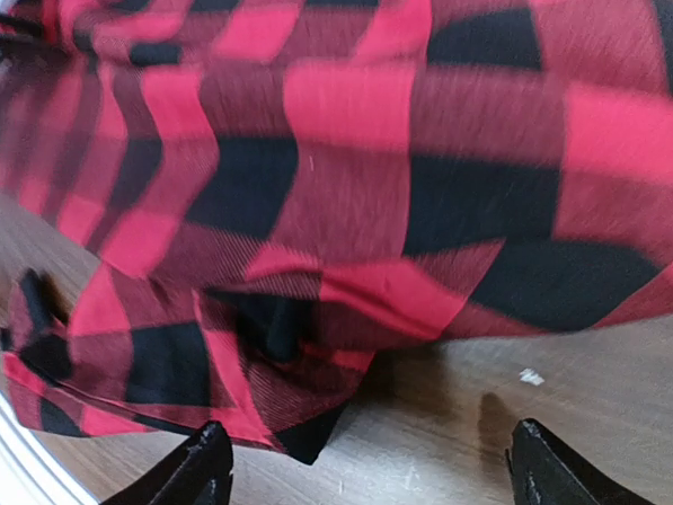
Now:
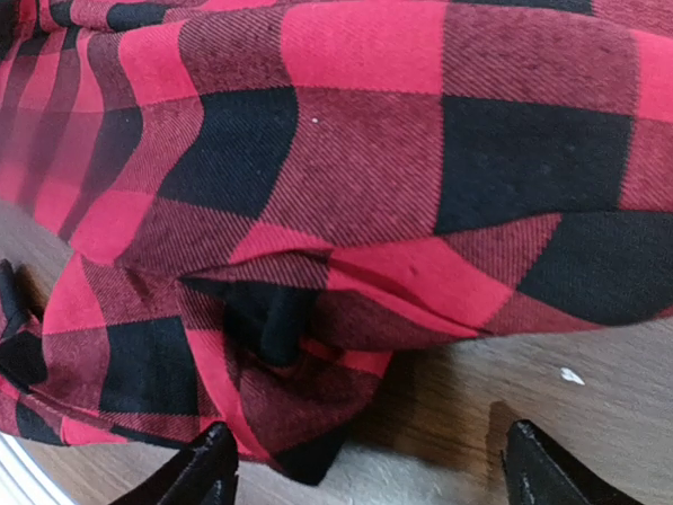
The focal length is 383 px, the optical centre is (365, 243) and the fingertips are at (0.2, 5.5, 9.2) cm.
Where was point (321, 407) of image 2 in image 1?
[315, 395]
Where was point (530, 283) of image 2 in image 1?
[481, 295]
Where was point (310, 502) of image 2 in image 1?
[305, 484]
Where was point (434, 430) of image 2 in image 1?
[412, 420]
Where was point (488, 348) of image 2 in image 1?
[456, 351]
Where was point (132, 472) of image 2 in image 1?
[145, 461]
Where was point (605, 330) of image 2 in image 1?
[551, 336]
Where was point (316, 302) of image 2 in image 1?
[311, 310]
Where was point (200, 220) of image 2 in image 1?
[218, 240]
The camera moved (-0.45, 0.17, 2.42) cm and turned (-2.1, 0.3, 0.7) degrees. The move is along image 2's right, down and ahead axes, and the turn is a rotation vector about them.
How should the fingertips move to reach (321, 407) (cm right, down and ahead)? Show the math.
Match in image 1: (315, 395)
Lens distortion: small
With the camera's turn undone = (315, 395) rotated by (2.1, -0.3, -0.7) degrees = (315, 380)
Disparity in y = 380 − 407 = -27 px
Pixels from centre = 380 − 243 = 137 px
Depth = (focal length × move down − pixels from centre × move ahead) / disparity = (383 × 0.17 − 137 × 2.42) / (-27) = (65.11 − 331.54) / (-27) = -266.43 / (-27) = 9.9 cm
Right of the camera ≈ -1.2 cm
Down from the camera ≈ 4.5 cm
Offset = (right, down, depth) − fingertips = (-1.2, 4.5, 9.9) − (0.2, 5.5, 9.2) = (-1.4, -1.0, 0.7) cm
Would the fingertips close on that exact spot? maybe
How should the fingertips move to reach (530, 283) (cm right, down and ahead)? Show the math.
Match in image 1: (481, 295)
Lens distortion: too large to triangulate
Depth ≈ 8.3 cm
Right of the camera ≈ 3.8 cm
Down from the camera ≈ 0.9 cm
Offset = (right, down, depth) − fingertips = (3.8, 0.9, 8.3) − (0.2, 5.5, 9.2) = (3.6, -4.6, -0.9) cm
Would the fingertips close on that exact spot? no
